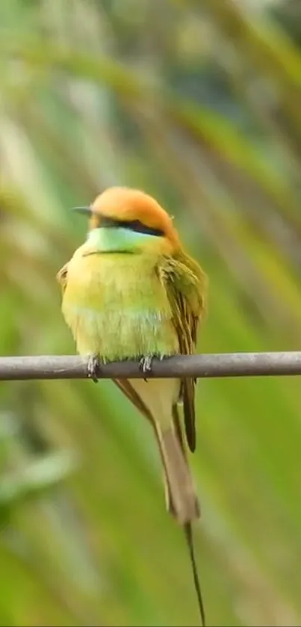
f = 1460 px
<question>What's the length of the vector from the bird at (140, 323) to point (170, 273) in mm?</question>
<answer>34</answer>
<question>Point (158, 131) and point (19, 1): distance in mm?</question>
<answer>114</answer>
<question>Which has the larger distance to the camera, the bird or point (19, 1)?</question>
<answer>point (19, 1)</answer>
